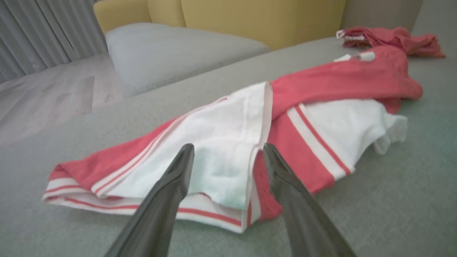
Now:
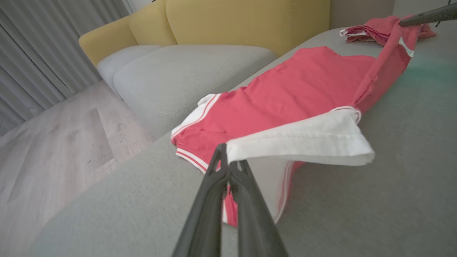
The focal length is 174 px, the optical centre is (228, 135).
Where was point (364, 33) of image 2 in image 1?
[362, 36]
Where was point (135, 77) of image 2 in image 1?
[127, 48]
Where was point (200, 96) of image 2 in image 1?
[174, 74]
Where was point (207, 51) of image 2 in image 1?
[205, 36]
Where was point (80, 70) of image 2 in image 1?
[91, 36]
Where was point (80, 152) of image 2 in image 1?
[62, 114]
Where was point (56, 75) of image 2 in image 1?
[66, 36]
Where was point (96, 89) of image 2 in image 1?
[102, 58]
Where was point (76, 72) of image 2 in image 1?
[86, 37]
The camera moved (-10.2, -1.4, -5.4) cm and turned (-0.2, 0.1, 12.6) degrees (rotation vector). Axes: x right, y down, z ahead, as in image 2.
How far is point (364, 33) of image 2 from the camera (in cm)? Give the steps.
In image 1: (362, 36)
Lens distortion: too large to triangulate
Depth ≈ 40.4 cm
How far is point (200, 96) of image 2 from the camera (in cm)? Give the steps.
In image 1: (174, 74)
Lens distortion: small
With the camera's turn undone = (174, 74) rotated by (0.2, -0.1, -12.6) degrees = (162, 87)
Disparity in x = 162 - 200 = -38 px
Pixels from centre = 162 - 228 = -66 px
Depth = (focal length * move right - pixels from centre * move ahead) / disparity = (174 * (-10.2) - (-66) * (-5.4)) / (-38) = (-1774.8 - 356.4) / (-38) = -2131.2 / (-38) = 56.1 cm
